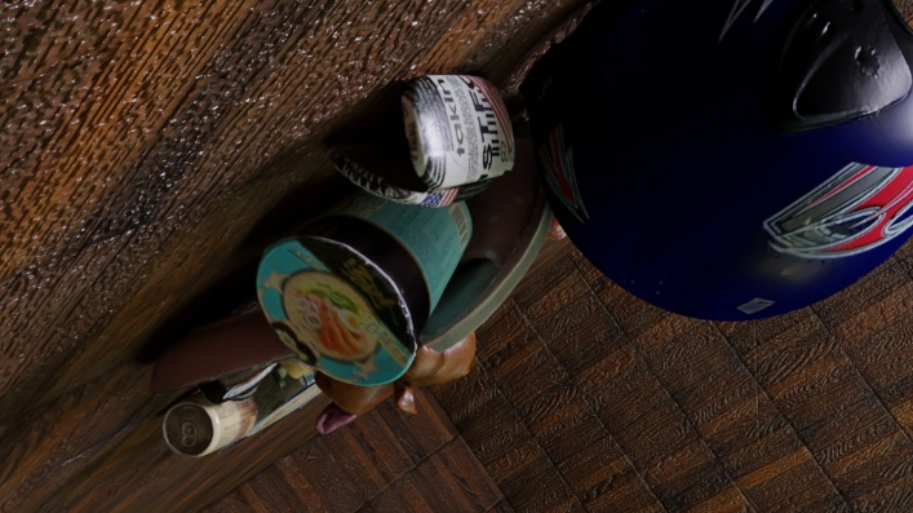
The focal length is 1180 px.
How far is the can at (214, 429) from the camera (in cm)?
117.8
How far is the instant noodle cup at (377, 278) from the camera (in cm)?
75.0
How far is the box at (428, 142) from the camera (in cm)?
68.9
